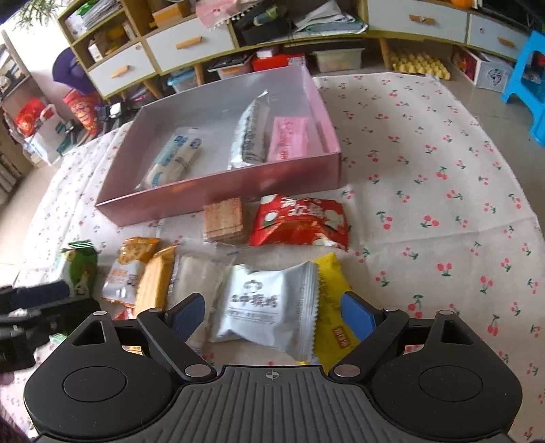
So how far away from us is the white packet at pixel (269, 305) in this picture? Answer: 15.4 centimetres
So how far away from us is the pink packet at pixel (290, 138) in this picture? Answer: 23.5 centimetres
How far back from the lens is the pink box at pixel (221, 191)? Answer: 22.1 centimetres
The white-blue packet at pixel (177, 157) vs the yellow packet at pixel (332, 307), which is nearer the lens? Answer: the yellow packet
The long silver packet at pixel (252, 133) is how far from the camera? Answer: 24.1 centimetres
